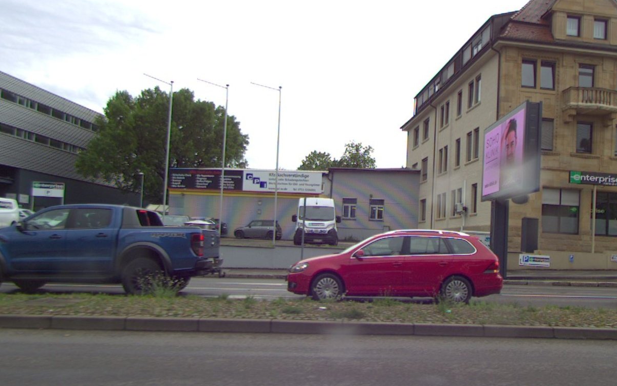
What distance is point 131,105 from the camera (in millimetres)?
64190

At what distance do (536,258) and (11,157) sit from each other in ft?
188

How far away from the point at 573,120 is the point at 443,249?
22.0m

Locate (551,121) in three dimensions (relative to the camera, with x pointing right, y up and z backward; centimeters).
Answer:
(1342, 383, -2725)

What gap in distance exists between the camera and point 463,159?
104ft

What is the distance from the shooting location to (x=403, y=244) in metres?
9.90

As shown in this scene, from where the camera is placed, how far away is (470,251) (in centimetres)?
992

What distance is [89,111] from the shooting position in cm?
7283

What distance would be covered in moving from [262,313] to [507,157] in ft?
43.5

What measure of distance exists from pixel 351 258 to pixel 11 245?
669 centimetres

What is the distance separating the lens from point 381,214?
42729 millimetres

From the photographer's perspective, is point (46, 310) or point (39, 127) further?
point (39, 127)

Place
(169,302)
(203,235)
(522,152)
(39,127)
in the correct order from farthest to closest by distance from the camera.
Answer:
(39,127) > (522,152) > (203,235) > (169,302)

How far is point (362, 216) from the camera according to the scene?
43.1 meters

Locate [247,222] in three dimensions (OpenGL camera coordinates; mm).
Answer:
(-4390, -2094, -37729)

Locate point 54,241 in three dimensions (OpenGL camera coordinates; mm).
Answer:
(-4963, -941, -10333)

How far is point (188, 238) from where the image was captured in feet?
33.6

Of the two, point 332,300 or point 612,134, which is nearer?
point 332,300

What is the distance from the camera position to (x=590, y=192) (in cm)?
2619

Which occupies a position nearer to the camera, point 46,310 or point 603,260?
point 46,310

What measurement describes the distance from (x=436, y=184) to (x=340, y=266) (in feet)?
92.8

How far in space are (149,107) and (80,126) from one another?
13957 millimetres

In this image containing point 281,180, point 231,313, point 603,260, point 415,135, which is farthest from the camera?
point 415,135
